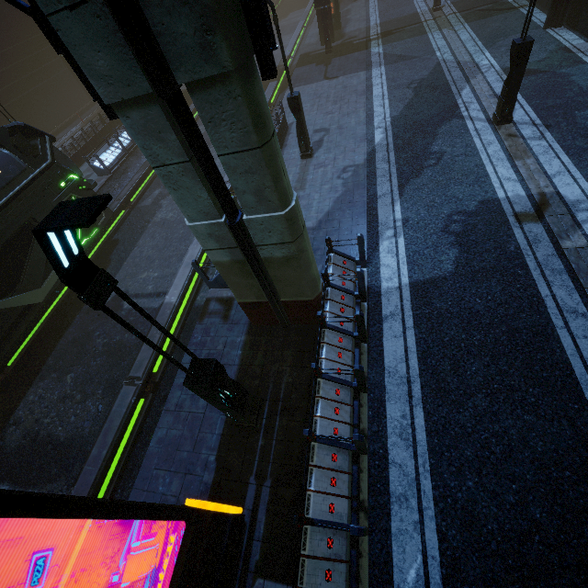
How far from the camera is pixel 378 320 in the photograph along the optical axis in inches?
291

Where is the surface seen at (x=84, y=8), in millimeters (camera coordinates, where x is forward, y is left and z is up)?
(3115, 2224, 3023)

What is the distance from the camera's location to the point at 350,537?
16.1 feet

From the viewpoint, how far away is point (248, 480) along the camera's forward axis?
596 cm

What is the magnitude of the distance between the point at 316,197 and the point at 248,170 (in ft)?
23.5

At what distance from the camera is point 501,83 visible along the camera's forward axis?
12.9 meters

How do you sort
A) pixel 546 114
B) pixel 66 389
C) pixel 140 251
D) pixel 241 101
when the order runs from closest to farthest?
pixel 241 101 → pixel 66 389 → pixel 546 114 → pixel 140 251

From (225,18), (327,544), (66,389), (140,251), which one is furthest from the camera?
(140,251)

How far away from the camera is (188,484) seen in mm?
6184

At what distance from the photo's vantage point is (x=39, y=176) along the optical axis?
36.6 feet

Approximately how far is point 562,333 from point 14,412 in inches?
625

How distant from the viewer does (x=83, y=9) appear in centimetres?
312

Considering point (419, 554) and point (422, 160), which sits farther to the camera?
point (422, 160)

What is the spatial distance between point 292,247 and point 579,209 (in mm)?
8180

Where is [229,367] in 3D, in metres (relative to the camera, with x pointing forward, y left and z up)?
(7.64, 1.68, -1.92)

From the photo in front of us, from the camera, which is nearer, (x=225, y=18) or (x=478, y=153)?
(x=225, y=18)

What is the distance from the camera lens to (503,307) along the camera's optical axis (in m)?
6.80

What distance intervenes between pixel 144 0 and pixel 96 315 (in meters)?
11.7

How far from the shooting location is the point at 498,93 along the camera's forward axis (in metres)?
12.5

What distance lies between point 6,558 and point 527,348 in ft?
43.1

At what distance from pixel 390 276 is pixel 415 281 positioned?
2.24 ft

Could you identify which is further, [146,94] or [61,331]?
[61,331]

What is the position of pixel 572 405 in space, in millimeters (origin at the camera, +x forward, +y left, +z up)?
(5371, -5094, -2039)
